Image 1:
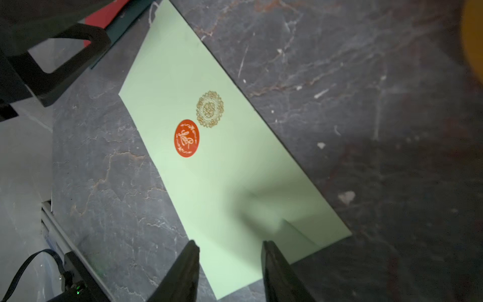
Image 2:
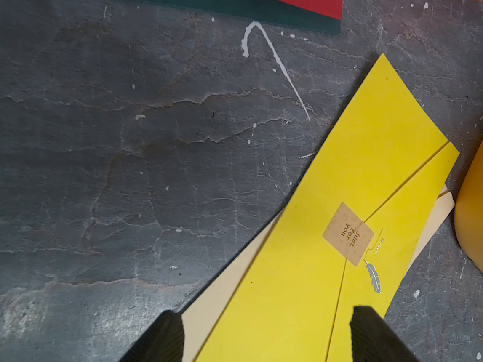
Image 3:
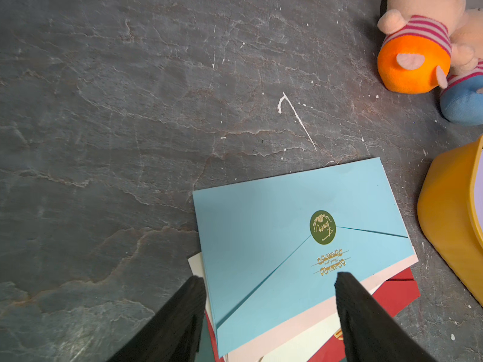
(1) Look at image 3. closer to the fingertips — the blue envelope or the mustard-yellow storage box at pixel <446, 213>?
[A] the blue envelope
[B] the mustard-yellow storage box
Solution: [A]
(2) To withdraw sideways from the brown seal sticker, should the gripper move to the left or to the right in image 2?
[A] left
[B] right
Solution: [A]
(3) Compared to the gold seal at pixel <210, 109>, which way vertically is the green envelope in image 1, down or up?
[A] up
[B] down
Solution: [B]
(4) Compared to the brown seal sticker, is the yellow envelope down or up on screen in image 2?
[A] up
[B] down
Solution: [B]
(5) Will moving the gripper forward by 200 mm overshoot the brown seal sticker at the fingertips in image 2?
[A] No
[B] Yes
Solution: [B]
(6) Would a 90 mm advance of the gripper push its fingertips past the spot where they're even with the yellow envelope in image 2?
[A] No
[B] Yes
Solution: [B]
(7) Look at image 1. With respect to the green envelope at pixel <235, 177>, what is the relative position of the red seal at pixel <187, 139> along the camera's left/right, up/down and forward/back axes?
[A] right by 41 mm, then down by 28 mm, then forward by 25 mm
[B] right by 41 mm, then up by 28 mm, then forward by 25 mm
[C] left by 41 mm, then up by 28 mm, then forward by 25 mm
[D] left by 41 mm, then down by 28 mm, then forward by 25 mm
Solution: [C]
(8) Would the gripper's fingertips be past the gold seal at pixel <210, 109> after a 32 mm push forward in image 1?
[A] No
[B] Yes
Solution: [A]
